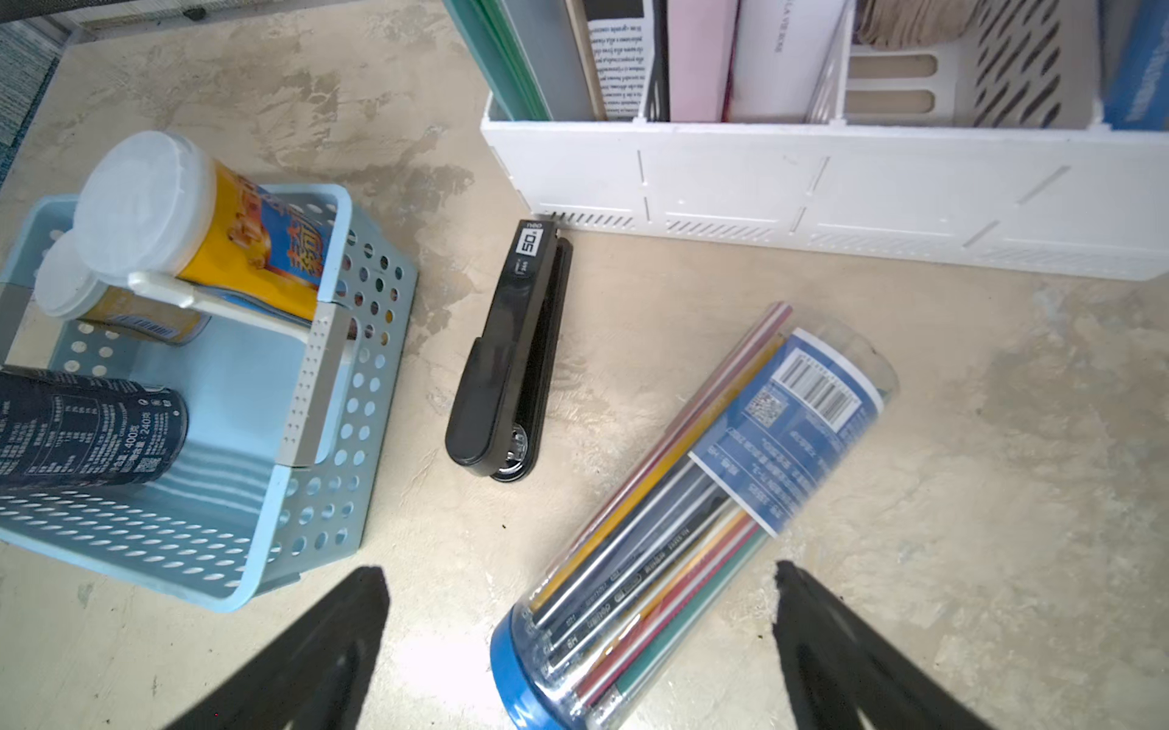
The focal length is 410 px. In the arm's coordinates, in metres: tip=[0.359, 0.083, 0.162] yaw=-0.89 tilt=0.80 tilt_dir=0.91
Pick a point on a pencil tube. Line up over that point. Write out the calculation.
Pencil tube: pixel (696, 505)
Where the gripper would land: (628, 550)
Error right in the image ≈ 0.030 m
Error up in the image ≈ 0.018 m
Image right, in the arm's axes = (cos(yaw), sin(yaw)) = (cos(-0.89), sin(-0.89)) = (0.629, -0.777)
Image up, in the arm's axes = (-sin(yaw), cos(yaw)) = (0.777, 0.629)
Move = error right × image right + error up × image up = 0.030 × (0.629, -0.777) + 0.018 × (0.777, 0.629) = (0.033, -0.012) m
Goal = tip + move = (0.359, 0.083) + (0.033, -0.012) = (0.392, 0.071) m
Distance to move = √(0.033² + (-0.012)²) = 0.035 m
Lined up to begin with (within 0.02 m)? 0.035 ≥ 0.02, so no
